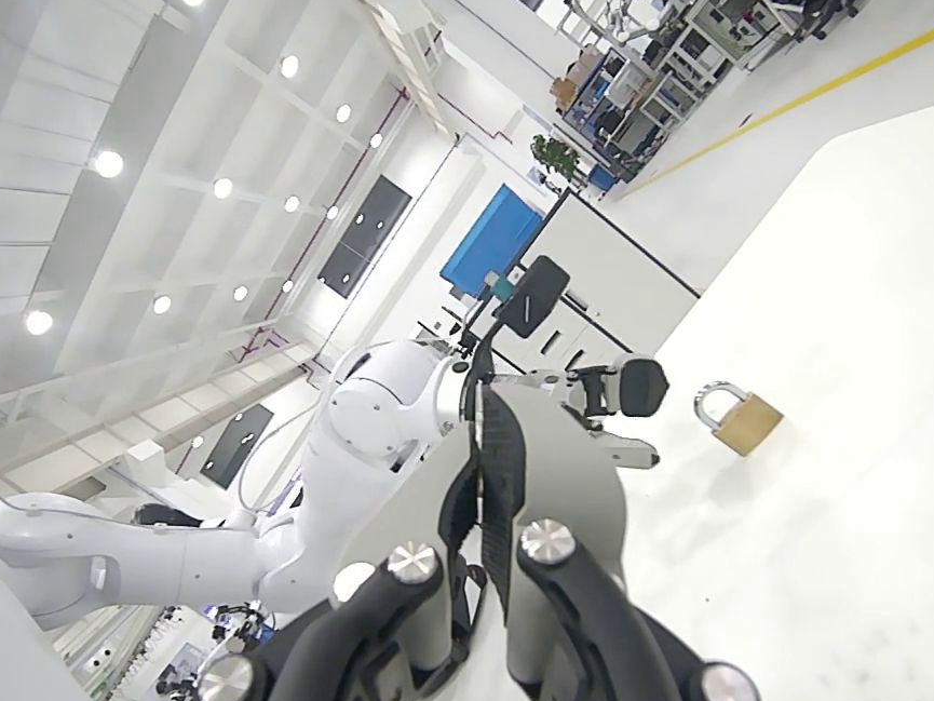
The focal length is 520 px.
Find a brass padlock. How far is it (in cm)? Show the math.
Location: (744, 428)
Opposite edges: (717, 437), (749, 392)
Size in pixels = √((749 − 717)² + (437 − 392)²) = 55 px
Physical size ≈ 4.2 cm
Distance = focal length × physical size ÷ size in pixels = 520 × 4.2 ÷ 55 = 39.7 cm
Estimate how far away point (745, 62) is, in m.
4.566
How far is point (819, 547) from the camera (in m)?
0.289
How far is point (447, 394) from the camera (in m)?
0.430
